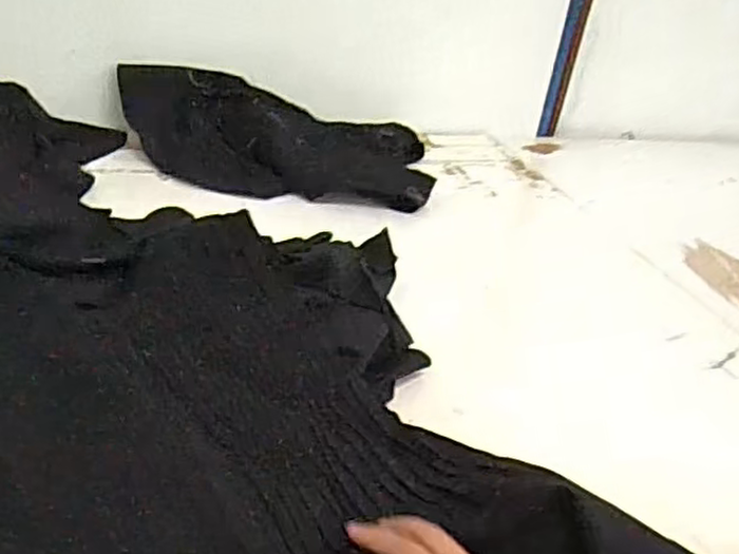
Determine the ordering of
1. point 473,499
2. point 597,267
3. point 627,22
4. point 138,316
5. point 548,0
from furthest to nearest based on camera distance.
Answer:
point 627,22, point 548,0, point 597,267, point 138,316, point 473,499

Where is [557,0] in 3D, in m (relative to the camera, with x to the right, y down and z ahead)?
(0.305, -0.465, 1.307)

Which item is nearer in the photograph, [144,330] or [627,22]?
[144,330]

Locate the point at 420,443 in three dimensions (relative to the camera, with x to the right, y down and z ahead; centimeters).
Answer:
(3.3, 12.1, 54.1)

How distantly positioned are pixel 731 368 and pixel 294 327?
0.47 meters

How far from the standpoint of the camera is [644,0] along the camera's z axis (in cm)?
171.4

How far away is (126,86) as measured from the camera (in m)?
1.12

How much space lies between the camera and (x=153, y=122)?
43.02 inches

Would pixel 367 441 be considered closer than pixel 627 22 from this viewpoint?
Yes

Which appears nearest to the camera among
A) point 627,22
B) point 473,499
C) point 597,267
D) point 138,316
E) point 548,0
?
point 473,499

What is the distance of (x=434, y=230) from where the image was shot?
3.482ft

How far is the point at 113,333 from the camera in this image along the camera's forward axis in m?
0.53

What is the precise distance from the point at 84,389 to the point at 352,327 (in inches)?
9.44

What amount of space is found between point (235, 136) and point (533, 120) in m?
0.59

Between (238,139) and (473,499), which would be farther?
(238,139)

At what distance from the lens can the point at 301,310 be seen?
0.62 metres

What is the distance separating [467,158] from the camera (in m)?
1.25

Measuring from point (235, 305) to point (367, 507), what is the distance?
207mm

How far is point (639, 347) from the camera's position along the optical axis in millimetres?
872

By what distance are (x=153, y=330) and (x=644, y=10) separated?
1542 millimetres

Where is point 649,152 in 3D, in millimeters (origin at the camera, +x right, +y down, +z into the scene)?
(481, -219, 1397)

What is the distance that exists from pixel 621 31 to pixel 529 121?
1.679ft

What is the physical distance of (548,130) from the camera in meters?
1.41
